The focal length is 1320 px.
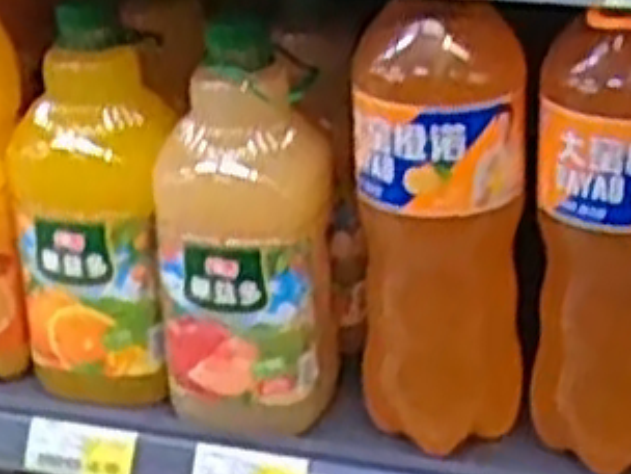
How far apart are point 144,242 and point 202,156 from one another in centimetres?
8.5

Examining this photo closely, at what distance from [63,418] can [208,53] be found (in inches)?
11.89

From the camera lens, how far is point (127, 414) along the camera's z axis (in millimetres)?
984

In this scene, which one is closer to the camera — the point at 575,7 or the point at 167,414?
the point at 575,7

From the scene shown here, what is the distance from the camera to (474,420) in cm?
92.7

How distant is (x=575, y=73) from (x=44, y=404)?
1.585ft

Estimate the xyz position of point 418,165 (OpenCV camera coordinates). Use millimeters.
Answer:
(63, -44, 809)

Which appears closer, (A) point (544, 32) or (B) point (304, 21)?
(A) point (544, 32)

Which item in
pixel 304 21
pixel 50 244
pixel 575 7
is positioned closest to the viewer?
pixel 575 7

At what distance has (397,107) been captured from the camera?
797 mm

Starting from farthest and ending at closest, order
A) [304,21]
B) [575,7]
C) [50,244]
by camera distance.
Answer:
1. [50,244]
2. [304,21]
3. [575,7]

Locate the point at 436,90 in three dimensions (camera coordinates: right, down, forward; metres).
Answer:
(0.075, -0.090, 0.813)

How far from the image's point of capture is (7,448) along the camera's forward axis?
1.03 metres

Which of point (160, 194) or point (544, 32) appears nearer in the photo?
point (544, 32)

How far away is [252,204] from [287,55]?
104 mm

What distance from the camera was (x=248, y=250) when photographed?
0.88 metres

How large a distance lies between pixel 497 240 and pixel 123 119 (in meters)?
0.27

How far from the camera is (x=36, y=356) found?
102.5cm

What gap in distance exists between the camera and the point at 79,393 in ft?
3.36

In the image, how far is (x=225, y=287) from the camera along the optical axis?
2.955 ft

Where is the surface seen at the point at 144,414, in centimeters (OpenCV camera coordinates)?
(-12.3, 12.8, 97.9)

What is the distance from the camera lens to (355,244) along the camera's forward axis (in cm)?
96.7

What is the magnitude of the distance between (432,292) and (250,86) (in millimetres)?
182
